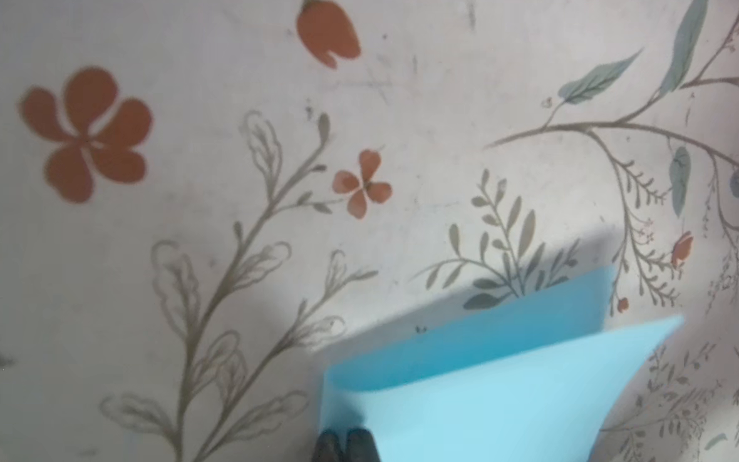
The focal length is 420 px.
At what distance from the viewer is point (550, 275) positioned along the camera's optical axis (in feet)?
0.390

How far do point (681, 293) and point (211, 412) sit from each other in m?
0.164

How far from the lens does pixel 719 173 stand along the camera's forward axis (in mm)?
147

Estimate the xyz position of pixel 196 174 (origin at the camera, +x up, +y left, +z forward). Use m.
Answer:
(0.009, 0.028, 0.066)

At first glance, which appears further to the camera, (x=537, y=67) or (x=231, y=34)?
(x=537, y=67)

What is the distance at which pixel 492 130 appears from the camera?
0.093m

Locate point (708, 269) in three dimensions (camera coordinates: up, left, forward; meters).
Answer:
(-0.013, -0.127, 0.165)

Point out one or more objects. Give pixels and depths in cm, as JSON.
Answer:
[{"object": "blue sheet", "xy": [484, 415], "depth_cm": 12.2}]

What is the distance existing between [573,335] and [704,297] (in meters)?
0.078

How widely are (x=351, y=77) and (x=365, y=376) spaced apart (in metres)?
0.060

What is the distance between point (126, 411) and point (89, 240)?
0.100 feet

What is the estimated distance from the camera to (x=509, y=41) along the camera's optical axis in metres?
0.088

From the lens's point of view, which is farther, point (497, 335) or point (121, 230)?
point (497, 335)

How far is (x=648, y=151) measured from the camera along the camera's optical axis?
0.406 ft

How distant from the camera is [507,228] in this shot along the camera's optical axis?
4.13 inches

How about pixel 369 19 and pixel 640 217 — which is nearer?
pixel 369 19

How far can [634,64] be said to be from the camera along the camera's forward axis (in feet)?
0.359

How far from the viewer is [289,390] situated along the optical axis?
0.088 meters
